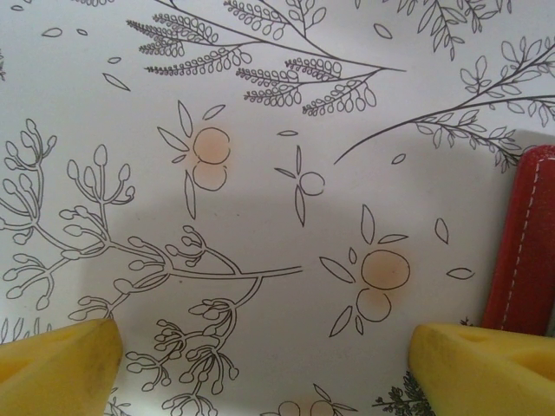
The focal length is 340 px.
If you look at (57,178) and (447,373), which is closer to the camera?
(447,373)

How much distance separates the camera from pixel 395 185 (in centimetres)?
9.0

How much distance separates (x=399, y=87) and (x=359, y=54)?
0.01 meters

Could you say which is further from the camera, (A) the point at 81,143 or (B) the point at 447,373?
(A) the point at 81,143

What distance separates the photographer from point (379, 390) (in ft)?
0.30

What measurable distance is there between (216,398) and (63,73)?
103 millimetres

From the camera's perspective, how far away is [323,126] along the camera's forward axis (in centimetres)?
9.1

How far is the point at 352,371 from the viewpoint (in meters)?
0.09

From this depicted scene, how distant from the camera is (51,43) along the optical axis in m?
0.10

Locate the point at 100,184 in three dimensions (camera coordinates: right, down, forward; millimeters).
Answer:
(-52, -7, 97)

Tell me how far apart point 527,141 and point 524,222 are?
2.1cm

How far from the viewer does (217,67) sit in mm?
93

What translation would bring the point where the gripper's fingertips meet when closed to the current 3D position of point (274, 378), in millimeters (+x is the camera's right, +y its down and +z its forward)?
(-3, 13, 1)

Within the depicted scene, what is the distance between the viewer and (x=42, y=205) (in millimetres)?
99

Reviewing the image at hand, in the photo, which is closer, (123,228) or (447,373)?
(447,373)

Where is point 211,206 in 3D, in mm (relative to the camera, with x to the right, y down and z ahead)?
(-19, -1, 94)

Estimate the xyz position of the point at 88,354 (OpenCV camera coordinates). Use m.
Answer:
(-0.044, 0.034, 0.077)

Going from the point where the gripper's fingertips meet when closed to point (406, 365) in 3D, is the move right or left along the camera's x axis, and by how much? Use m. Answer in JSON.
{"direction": "right", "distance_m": 0.032}

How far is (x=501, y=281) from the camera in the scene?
8.5cm

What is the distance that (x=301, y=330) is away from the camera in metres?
0.09

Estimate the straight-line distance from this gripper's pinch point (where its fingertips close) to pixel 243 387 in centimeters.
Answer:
2.1

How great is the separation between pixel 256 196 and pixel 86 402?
0.06m

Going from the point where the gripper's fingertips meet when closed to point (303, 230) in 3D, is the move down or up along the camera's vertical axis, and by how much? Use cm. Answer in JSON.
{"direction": "up", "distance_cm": 2.8}
